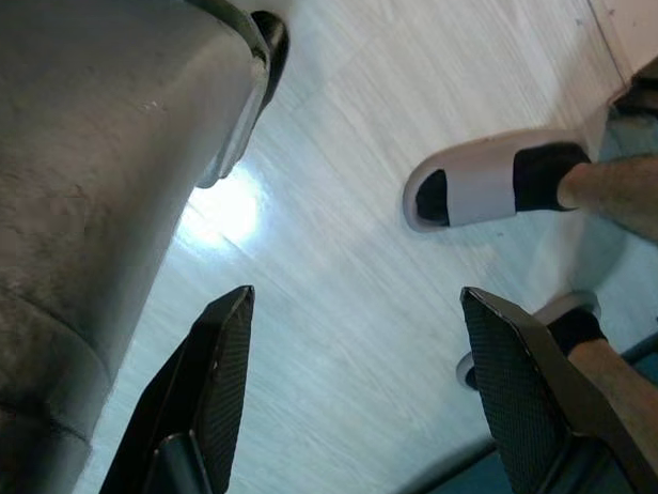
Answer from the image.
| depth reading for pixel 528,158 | 52.8 centimetres |
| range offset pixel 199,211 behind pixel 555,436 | 47.9 centimetres |
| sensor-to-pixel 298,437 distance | 73.9 centimetres |
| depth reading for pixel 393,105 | 53.3 centimetres |
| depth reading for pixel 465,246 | 62.8 centimetres |
